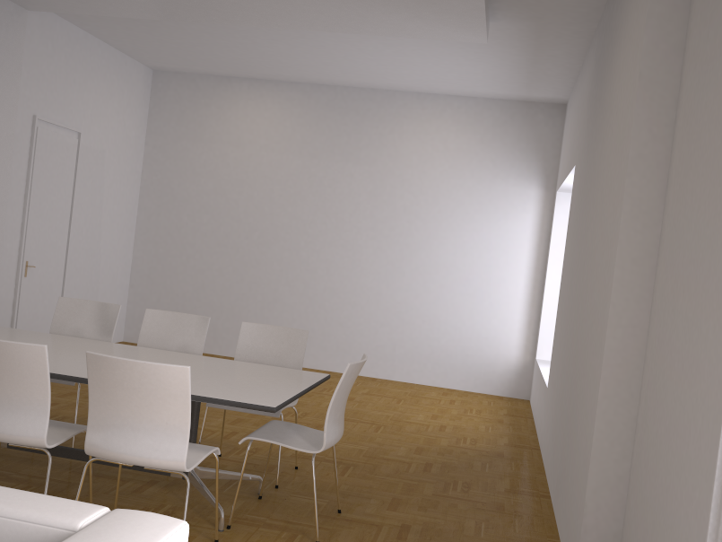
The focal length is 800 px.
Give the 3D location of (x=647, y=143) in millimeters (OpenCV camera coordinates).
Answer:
(1312, -586, 3643)

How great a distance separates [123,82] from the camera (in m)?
9.49

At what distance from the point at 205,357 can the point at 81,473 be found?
984 mm

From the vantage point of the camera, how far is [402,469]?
18.4ft

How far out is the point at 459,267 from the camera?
9.52 metres

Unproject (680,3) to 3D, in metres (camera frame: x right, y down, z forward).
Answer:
(1.45, -1.22, 3.62)

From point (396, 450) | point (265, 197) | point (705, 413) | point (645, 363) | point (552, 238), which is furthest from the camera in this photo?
point (265, 197)

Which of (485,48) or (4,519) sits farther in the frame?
(485,48)

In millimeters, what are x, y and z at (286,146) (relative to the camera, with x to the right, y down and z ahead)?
(-924, -1543, 9893)

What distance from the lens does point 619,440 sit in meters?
3.66

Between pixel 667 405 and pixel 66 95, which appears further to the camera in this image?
pixel 66 95

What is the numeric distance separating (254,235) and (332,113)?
1.80 m

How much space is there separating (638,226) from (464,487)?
2.44m

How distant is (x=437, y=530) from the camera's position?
14.5 feet

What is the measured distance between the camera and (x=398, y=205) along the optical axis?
380 inches

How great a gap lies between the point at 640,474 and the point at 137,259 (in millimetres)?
8019

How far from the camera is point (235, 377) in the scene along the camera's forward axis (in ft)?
14.4

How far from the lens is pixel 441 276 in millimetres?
9560

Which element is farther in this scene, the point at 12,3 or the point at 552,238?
the point at 552,238

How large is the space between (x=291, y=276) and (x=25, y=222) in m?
3.23

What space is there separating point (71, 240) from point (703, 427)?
761 centimetres

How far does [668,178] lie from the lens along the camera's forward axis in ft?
11.8

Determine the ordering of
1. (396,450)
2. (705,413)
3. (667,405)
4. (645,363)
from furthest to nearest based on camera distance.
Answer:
(396,450) → (645,363) → (667,405) → (705,413)
